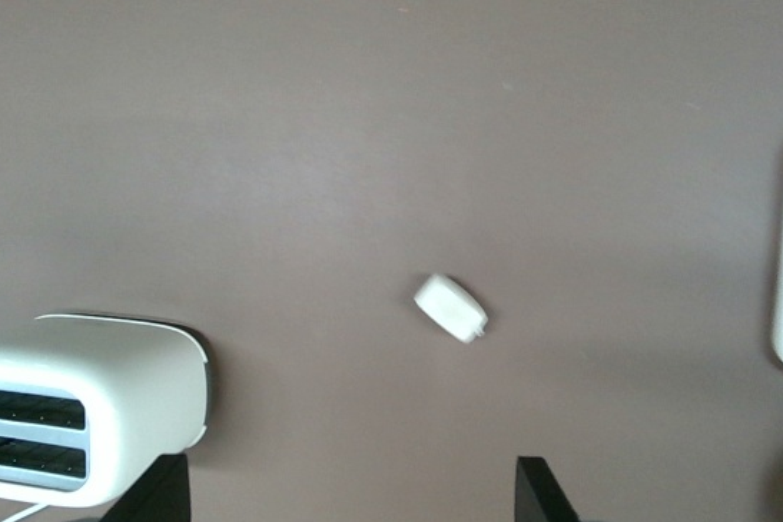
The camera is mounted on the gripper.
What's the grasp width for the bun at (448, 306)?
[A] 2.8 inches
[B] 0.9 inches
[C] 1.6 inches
C
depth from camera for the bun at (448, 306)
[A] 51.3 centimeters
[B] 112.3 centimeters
A
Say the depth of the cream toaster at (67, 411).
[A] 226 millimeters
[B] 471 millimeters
B
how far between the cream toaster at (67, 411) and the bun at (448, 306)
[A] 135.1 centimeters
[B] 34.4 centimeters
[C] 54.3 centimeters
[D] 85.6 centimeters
B
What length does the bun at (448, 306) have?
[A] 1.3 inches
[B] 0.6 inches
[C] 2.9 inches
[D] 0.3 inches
C
